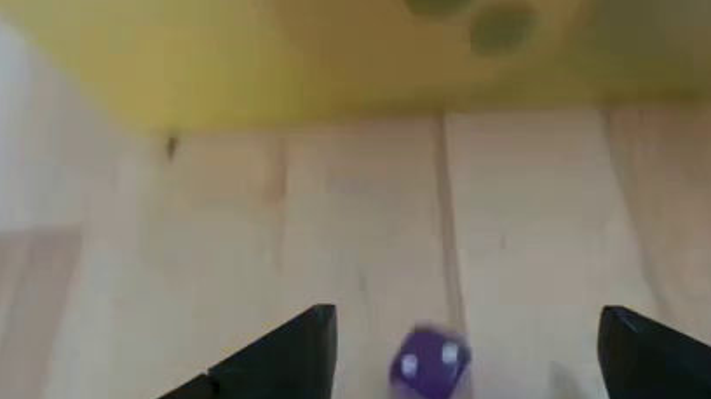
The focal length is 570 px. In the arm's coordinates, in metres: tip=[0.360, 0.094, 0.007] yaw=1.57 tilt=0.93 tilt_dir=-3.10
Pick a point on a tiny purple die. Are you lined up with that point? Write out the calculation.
Tiny purple die: pixel (431, 371)
Where the gripper would land if it went straight down: (470, 341)
Gap right in the picture ≈ -0.008 m
Gap up in the picture ≈ -0.006 m
Picture right, in the arm's axes = (cos(yaw), sin(yaw)) = (cos(1.57), sin(1.57)) = (0.001, 1.000)
Picture up, in the arm's axes = (-sin(yaw), cos(yaw)) = (-1.000, 0.001)
Move = gap right × picture right + gap up × picture up = -0.008 × (0.001, 1.000) + (-0.006) × (-1.000, 0.001) = (0.006, -0.008) m
New position = tip + move = (0.360, 0.094) + (0.006, -0.008) = (0.366, 0.086) m
Length of the move = √(0.006² + (-0.008)²) = 0.010 m
Lined up (within 0.02 m)? 0.010 < 0.02, so yes
